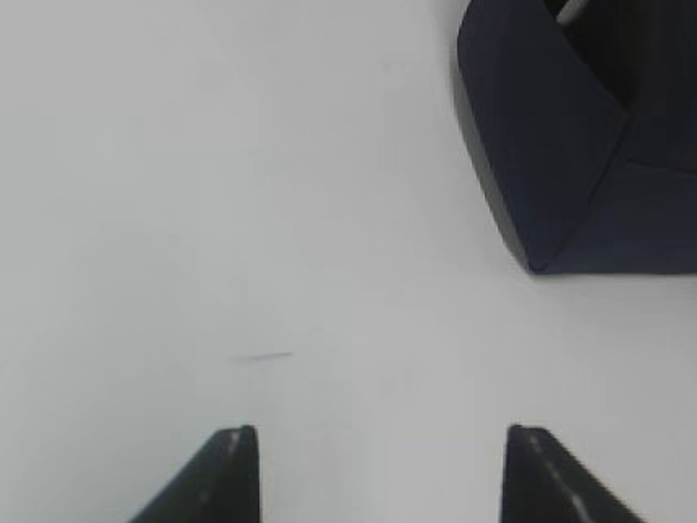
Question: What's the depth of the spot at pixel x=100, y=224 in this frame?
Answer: About 44 cm

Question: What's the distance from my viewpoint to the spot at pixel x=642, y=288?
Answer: About 43 cm

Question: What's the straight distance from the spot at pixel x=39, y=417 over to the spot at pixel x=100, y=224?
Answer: About 12 cm

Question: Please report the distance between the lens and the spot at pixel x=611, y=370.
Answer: About 40 cm

